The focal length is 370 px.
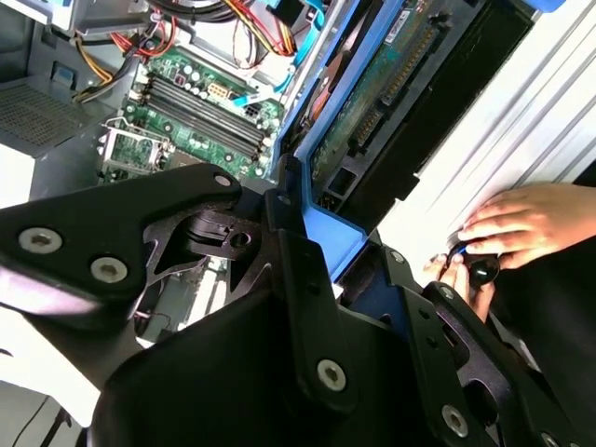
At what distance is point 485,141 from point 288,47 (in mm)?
259

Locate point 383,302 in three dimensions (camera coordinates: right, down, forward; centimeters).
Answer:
(2.6, 2.4, 10.9)

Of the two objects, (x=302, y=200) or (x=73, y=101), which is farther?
(x=73, y=101)

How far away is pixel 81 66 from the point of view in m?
0.39

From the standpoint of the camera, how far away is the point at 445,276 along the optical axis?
481mm

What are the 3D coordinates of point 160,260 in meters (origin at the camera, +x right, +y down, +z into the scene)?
(-0.037, 0.010, 0.100)

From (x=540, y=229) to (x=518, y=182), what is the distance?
6.5cm

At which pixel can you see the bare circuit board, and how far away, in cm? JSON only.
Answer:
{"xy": [372, 101], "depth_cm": 12.2}

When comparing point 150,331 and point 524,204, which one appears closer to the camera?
point 150,331

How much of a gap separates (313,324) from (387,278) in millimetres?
50

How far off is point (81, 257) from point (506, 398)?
10.0 centimetres

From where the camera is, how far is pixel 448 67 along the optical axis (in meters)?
0.11

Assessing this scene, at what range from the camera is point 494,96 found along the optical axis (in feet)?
1.34

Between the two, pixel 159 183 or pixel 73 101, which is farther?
pixel 73 101

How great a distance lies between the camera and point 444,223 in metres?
0.49

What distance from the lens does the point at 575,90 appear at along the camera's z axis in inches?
15.86

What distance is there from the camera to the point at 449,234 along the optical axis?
500 millimetres

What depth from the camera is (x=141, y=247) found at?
0.245 ft
